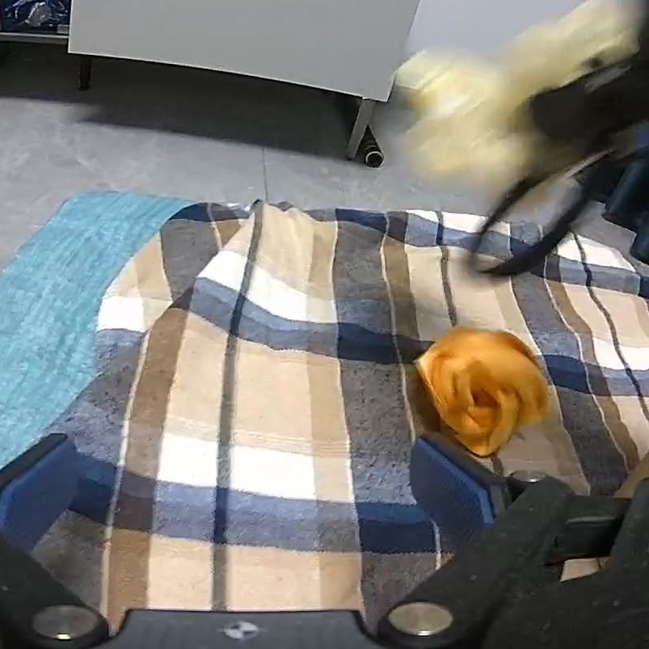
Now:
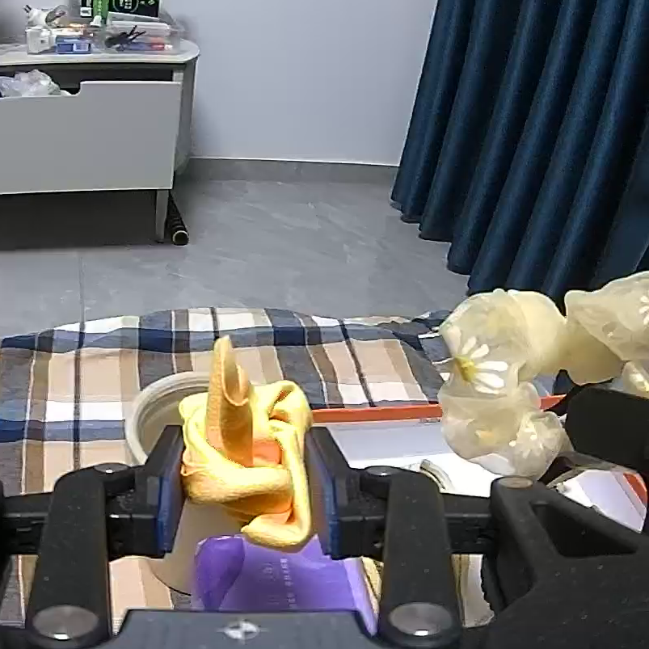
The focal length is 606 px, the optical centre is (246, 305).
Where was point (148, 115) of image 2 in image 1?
[381, 16]
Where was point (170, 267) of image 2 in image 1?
[361, 186]
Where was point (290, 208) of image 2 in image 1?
hidden
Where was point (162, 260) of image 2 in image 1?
[353, 177]
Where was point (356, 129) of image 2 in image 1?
hidden
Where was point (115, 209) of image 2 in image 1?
[299, 115]
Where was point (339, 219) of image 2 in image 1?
hidden
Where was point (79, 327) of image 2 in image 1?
[437, 217]
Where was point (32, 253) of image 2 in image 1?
[209, 141]
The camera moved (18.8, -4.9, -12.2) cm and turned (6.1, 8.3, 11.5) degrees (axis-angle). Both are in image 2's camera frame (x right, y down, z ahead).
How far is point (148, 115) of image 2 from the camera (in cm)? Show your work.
Same point in image 1: (381, 16)
Lens distortion: too large to triangulate
Depth by eye ≈ 113.5 cm
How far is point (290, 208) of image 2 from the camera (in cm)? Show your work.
Same point in image 1: hidden, so can't triangulate
Depth by eye ≈ 166.6 cm
